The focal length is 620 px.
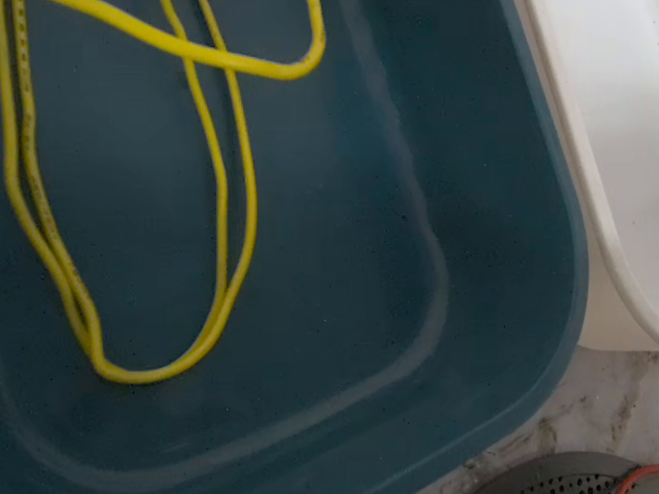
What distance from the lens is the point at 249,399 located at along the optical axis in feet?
0.633

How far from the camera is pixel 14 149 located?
184mm

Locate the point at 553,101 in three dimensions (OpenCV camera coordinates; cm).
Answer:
(6.9, -4.1, 18.2)

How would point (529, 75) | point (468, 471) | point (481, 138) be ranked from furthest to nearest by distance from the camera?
point (468, 471) → point (481, 138) → point (529, 75)

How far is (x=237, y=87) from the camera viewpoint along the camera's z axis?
21.0 cm

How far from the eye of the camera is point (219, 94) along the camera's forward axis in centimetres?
20.9

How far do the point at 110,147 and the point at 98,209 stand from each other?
17 millimetres

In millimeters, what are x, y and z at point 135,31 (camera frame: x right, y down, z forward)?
(-51, -55, 190)

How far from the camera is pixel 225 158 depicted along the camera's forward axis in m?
0.205

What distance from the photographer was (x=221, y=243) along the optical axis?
19.8 centimetres

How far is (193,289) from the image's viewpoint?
0.638ft

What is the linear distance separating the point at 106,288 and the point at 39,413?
0.109 feet

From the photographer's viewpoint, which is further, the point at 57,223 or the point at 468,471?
the point at 468,471

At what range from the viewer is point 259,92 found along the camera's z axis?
0.708 ft

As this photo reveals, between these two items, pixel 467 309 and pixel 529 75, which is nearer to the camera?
pixel 529 75

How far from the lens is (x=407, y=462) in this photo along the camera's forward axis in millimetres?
144

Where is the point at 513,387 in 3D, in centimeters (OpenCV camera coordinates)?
(5.0, 3.6, 16.1)

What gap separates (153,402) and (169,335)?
0.018 meters

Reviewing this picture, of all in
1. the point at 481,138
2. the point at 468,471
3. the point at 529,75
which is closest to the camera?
the point at 529,75

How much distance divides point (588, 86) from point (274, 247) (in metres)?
0.168

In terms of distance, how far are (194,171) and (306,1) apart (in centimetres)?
7.3

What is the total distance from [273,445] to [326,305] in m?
0.043

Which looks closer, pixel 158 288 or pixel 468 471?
pixel 158 288
